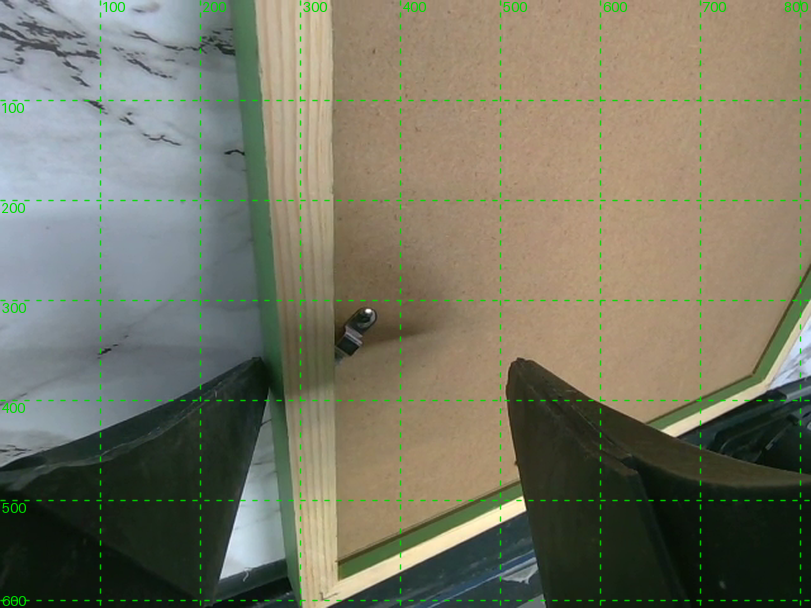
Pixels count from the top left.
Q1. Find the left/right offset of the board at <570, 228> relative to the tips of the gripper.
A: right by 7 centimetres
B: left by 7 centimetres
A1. A

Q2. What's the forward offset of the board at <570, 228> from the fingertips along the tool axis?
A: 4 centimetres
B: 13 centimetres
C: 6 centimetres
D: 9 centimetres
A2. C

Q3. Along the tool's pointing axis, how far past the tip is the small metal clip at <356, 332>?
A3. 1 centimetre

